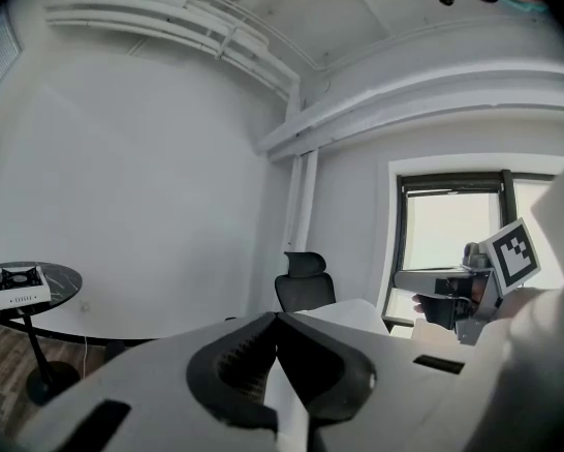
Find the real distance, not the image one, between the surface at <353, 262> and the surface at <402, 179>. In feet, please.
2.9 ft

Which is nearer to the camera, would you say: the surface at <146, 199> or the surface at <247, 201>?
The surface at <146, 199>

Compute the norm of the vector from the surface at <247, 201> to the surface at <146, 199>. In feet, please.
3.1 ft

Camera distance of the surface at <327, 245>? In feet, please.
4.6 ft

